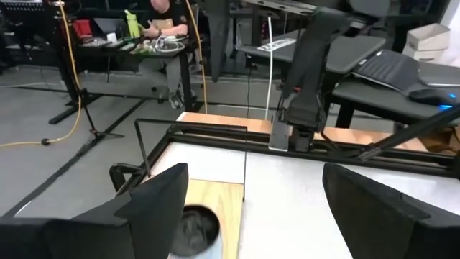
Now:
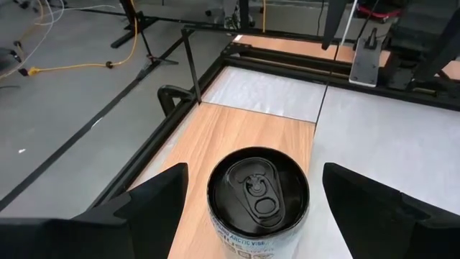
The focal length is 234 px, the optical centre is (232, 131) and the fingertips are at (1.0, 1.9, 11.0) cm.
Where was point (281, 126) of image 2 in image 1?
[217, 189]
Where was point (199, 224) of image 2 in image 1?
out of view
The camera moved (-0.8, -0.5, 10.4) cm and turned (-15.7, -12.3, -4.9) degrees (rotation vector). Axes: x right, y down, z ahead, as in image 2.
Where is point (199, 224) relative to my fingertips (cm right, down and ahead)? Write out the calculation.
Match in image 1: out of view, so can't triangulate
Depth by eye ≈ 27.1 cm
Right of the camera = (x - centre x) × depth / focal length = (199 - 232) × 27.1 / 234 = -3.8 cm
Down from the camera = (y - centre y) × depth / focal length = (224 - 131) × 27.1 / 234 = 10.8 cm
Offset = (right, down, depth) - fingertips = (-3.8, 10.8, 27.1) - (1.0, 1.9, 11.0) = (-4.8, 8.9, 16.1) cm
Between the fingers? no
